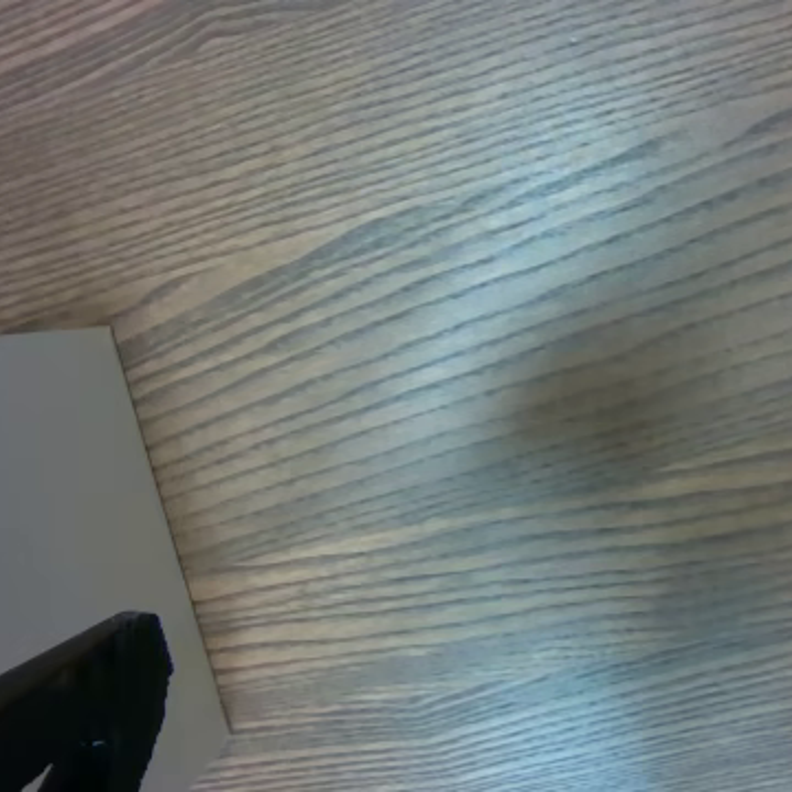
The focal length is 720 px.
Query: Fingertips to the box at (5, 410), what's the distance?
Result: 21 cm
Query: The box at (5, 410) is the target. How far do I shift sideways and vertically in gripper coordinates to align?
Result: 16 cm left / 3 cm down
